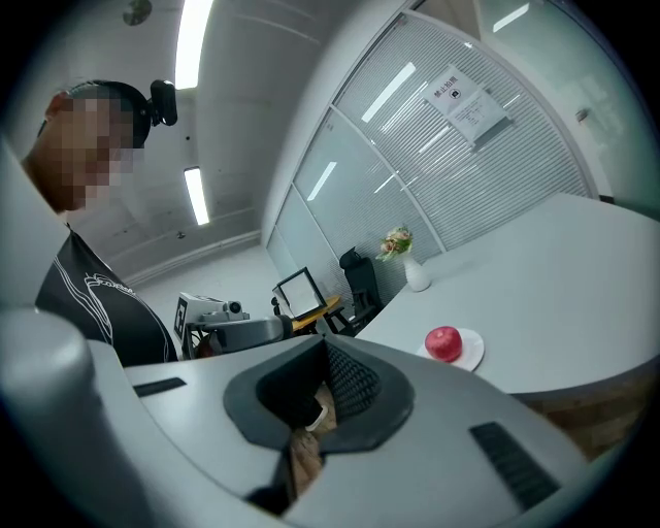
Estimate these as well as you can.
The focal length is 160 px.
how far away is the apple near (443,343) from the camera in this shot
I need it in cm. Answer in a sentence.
The camera sees the apple near (443,343) at a depth of 24.2 cm.
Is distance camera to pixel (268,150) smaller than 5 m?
yes
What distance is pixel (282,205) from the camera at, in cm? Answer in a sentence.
Seen from the camera, pixel (282,205) lies at a depth of 249.9 cm.
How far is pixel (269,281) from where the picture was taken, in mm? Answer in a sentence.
From the viewpoint of this photo, pixel (269,281) is 3742 mm away.
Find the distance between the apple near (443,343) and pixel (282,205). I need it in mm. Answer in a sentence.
distance from the apple near (443,343) to pixel (282,205) is roughly 2714 mm
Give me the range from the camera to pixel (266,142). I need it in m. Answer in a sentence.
The z-distance from the camera to pixel (266,142) is 2.220 m.
